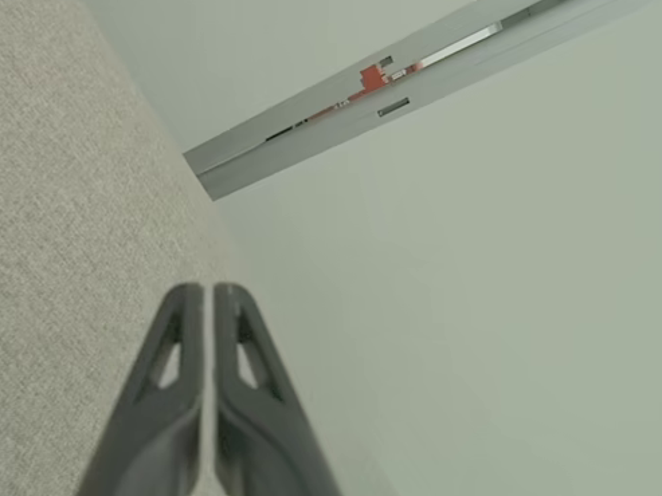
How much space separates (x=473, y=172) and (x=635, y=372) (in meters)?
0.387

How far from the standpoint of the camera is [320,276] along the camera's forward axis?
861mm

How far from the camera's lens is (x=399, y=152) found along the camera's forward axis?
2.546 ft

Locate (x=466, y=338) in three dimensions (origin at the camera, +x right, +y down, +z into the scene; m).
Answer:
(0.177, 0.119, 0.918)

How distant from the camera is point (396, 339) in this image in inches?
36.10

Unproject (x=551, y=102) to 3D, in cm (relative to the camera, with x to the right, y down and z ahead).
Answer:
(22.8, -15.5, 75.6)

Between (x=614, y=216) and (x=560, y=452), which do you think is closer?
(x=614, y=216)

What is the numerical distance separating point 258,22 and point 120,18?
148 millimetres

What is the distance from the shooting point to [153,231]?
32.7 centimetres

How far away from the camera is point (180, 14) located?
68.3 cm

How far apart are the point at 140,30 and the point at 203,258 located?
415 mm

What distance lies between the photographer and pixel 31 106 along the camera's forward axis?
26.7 centimetres

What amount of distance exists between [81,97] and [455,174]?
54.7 centimetres

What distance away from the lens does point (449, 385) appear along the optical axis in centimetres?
96.0

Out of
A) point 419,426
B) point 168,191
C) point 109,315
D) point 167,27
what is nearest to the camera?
point 109,315

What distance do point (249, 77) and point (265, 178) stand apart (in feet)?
0.412

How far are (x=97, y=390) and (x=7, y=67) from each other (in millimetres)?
145

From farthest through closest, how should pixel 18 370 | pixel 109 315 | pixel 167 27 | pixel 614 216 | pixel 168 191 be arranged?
1. pixel 614 216
2. pixel 167 27
3. pixel 168 191
4. pixel 109 315
5. pixel 18 370

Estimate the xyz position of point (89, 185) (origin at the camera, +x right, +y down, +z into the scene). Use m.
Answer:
(-0.109, -0.030, 0.286)

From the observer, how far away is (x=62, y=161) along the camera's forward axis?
272 millimetres

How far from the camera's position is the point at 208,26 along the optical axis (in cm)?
69.0

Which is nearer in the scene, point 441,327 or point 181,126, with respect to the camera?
point 181,126

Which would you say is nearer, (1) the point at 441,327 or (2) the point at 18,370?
(2) the point at 18,370
